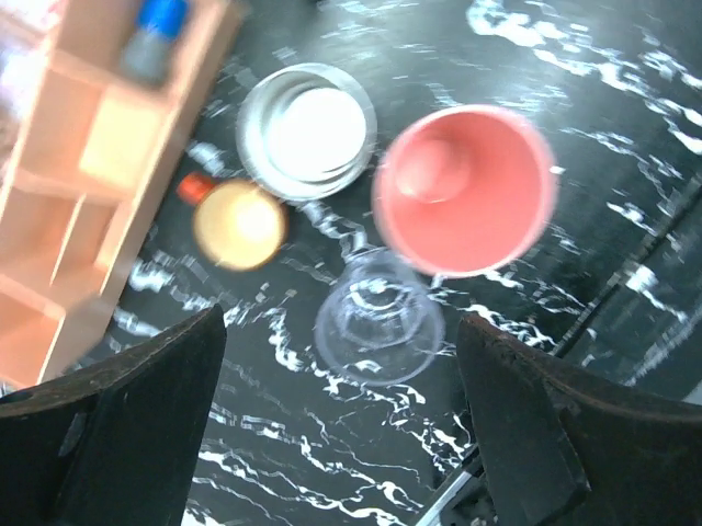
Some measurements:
Test item: indicate whether the pink cup is located left or right of the gripper. right
So is the peach slotted organizer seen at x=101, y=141 left of the fingers, or right of them? left
If I'm looking through this camera, how far away is the pink cup? [meters] 0.328
